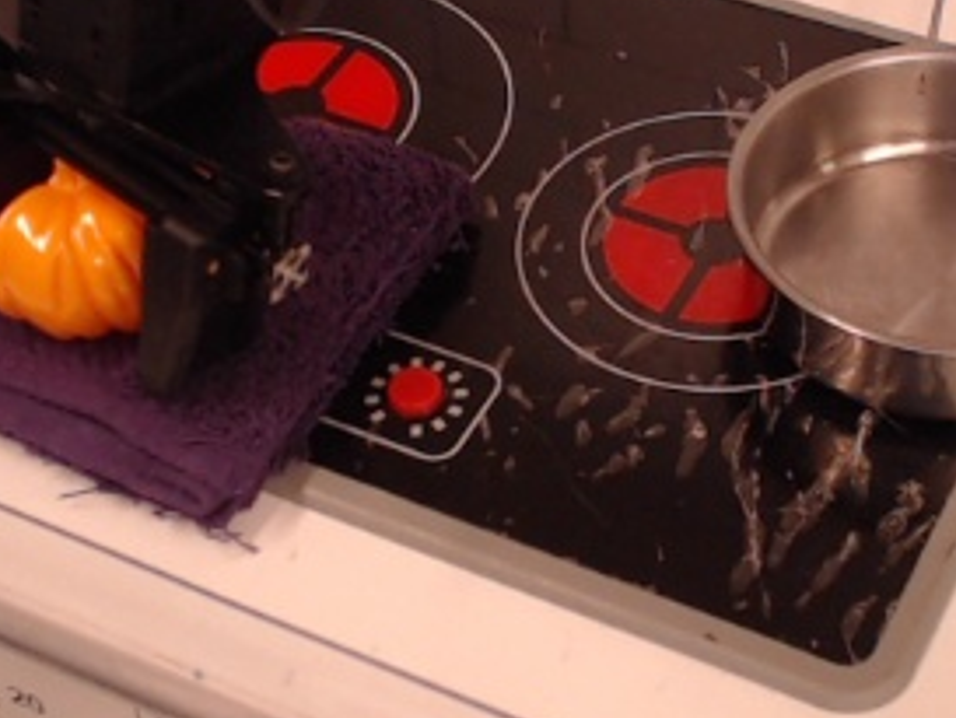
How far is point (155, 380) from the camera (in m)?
0.430
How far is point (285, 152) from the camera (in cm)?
40.2
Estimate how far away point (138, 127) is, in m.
0.401
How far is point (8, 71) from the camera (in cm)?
43.8
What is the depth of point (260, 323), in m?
0.439
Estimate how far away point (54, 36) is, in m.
0.403
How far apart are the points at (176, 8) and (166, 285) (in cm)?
5.3
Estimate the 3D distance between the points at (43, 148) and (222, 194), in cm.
5.1
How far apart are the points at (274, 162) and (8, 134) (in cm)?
7.8
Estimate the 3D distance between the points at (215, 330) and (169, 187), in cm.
3.4
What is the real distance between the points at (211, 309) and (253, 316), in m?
0.027
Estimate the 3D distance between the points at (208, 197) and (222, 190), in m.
0.003
